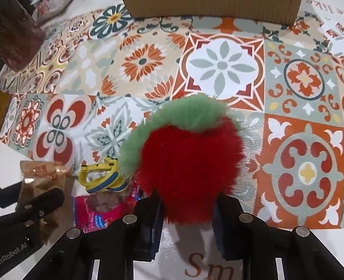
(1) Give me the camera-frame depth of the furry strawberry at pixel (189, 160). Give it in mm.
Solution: That's 106mm.
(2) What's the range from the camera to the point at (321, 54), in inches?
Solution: The depth is 6.3in.
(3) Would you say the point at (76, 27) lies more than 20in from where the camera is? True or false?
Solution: False.
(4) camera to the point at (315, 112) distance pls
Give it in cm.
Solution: I'd estimate 14.6cm.
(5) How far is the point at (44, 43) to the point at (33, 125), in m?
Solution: My estimate is 0.213m.
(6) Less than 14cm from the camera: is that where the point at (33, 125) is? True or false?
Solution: False.
